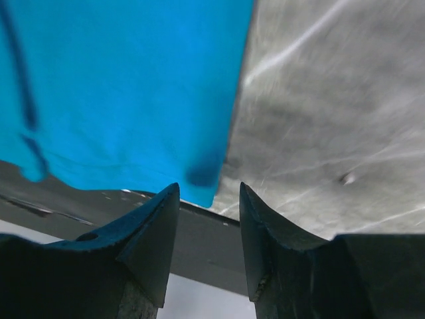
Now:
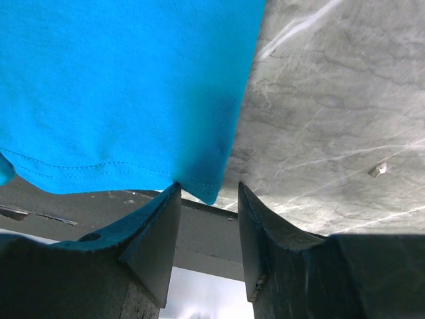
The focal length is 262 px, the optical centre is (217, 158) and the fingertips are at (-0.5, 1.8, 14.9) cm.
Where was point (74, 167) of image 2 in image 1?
[97, 166]
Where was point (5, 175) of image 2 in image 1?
[40, 172]
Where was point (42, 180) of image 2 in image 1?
[70, 177]
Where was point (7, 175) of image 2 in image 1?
[42, 172]
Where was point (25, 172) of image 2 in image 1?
[58, 169]
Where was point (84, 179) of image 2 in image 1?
[105, 177]
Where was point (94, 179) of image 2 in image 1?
[113, 177]
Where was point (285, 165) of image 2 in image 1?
[270, 172]
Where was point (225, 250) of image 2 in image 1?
[222, 256]
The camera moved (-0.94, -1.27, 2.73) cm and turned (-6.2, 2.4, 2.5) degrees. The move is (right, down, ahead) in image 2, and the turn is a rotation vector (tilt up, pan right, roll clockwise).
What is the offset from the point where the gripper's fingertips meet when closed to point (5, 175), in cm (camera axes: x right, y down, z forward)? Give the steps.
Match in image 1: (40, 172)
Lens distortion: small
Without the rotation = (40, 172) rotated by (6.2, -2.4, -2.5) degrees = (24, 152)
Disparity in y = 152 - 175 = -23 px
Pixels from centre = 152 - 158 = -6 px
Depth = (focal length * move down - pixels from centre * move ahead) / disparity = (262 * (-1.27) - (-6) * 2.73) / (-23) = (-332.74 - (-16.38)) / (-23) = -316.36 / (-23) = 13.8 cm
Right of the camera = (x - centre x) * depth / focal length = (5 - 217) * 13.8 / 262 = -11.2 cm
Down from the camera = (y - centre y) * depth / focal length = (175 - 158) * 13.8 / 262 = 0.9 cm
Offset = (right, down, depth) - fingertips = (-11.2, 0.9, 13.8) - (-0.5, 1.8, 14.9) = (-10.7, -0.9, -1.1) cm
Between the fingers? no
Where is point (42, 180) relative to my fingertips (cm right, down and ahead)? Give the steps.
Match in image 1: (70, 177)
Lens distortion: small
Without the rotation = (70, 177) rotated by (6.2, -2.4, -2.5) degrees = (56, 156)
Disparity in y = 156 - 180 = -24 px
Pixels from centre = 156 - 158 = -2 px
Depth = (focal length * move down - pixels from centre * move ahead) / disparity = (262 * (-1.27) - (-2) * 2.73) / (-24) = (-332.74 - (-5.46)) / (-24) = -327.28 / (-24) = 13.6 cm
Right of the camera ~ -9.2 cm
Down from the camera ~ 1.2 cm
Offset = (right, down, depth) - fingertips = (-9.2, 1.2, 13.6) - (-0.5, 1.8, 14.9) = (-8.7, -0.6, -1.3) cm
Between the fingers? no
